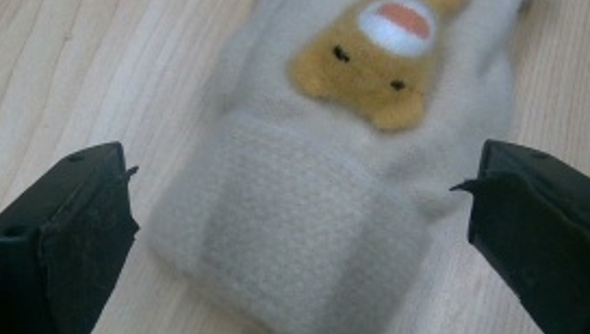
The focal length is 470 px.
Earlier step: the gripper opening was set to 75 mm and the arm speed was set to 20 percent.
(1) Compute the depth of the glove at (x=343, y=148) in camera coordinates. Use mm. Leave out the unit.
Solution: 138
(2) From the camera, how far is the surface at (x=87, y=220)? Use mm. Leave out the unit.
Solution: 82
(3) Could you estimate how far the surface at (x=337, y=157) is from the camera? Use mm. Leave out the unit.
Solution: 136
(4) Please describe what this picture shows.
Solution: A soft, light grey knitted item resembling a glove or mitten, decorated with a fuzzy yellow-brown animal face, lies on a pale wood-grained surface between two dark gripper fingers.
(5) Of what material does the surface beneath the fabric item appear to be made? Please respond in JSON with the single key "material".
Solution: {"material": "wood"}
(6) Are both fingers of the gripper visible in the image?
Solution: Yes, both gripper fingers are visible.
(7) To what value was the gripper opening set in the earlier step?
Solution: The gripper opening was set to 75 mm.
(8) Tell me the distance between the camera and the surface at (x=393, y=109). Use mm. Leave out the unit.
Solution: 135
